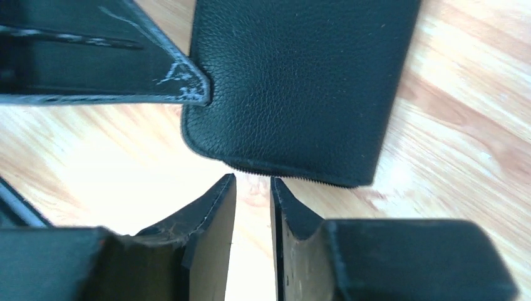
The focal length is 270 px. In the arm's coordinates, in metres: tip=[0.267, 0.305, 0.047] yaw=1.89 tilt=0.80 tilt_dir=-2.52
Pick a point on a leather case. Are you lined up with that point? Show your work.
Leather case: at (299, 59)
Where the gripper would land if lowered vertically: (268, 170)
Gap right in the picture ≈ 0.027 m
Gap up in the picture ≈ 0.063 m
Picture right, in the arm's axes = (cos(yaw), sin(yaw)) = (cos(1.89), sin(1.89)) = (-0.314, 0.949)
Picture up, in the arm's axes = (-sin(yaw), cos(yaw)) = (-0.949, -0.314)
Move = gap right · picture right + gap up · picture up = 0.027 · (-0.314, 0.949) + 0.063 · (-0.949, -0.314) = (-0.068, 0.006) m
New position = tip + move = (0.267, 0.305) + (-0.068, 0.006) = (0.199, 0.311) m
Distance to move = √((-0.068)² + 0.006²) = 0.068 m
Lined up (within 0.02 m)? 0.068 ≥ 0.02, so no
